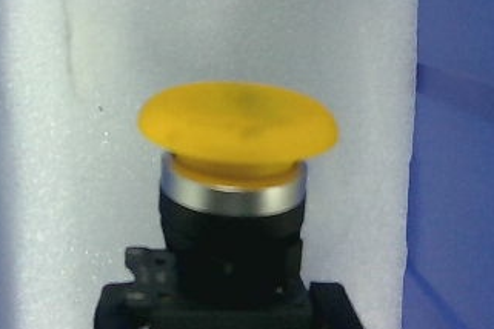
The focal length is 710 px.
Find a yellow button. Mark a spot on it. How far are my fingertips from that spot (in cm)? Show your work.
Where the fingertips would meet: pixel (221, 327), depth ≈ 16.0 cm
Yellow button: pixel (228, 131), depth ≈ 14.9 cm
Forward = object depth - fingertip depth = 14.9 - 16.0 = -1.1 cm
Right of the fingertips ≈ 0.1 cm
Down from the fingertips ≈ -4.5 cm
Distance = √(forward² + right² + down²) = √((-1.1)² + 0.1² + (-4.5)²) = 4.6 cm
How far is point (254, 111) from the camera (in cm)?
15.8
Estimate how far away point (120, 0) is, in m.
0.267
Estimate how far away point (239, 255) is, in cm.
14.3
